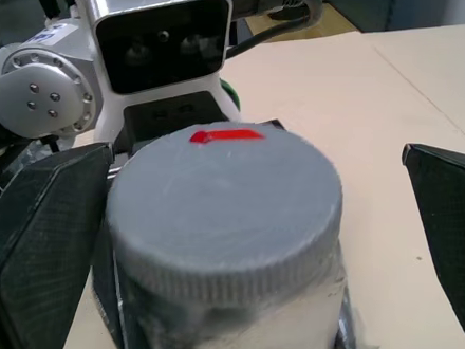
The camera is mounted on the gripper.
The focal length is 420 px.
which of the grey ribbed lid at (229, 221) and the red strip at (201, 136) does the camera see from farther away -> When the grey ribbed lid at (229, 221) and the red strip at (201, 136) are compared by camera distance, the farther is the red strip.
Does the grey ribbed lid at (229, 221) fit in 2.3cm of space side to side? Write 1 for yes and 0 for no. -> 0
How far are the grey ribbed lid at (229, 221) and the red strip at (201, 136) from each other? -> Between the grey ribbed lid at (229, 221) and the red strip at (201, 136), the distance is 1.1in.
